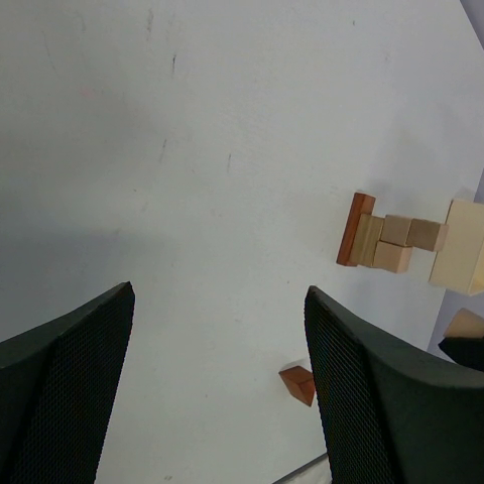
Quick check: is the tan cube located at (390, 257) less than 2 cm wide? Nope
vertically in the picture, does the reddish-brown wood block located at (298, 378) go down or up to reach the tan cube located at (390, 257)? up
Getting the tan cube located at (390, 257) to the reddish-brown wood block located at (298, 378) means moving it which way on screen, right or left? left
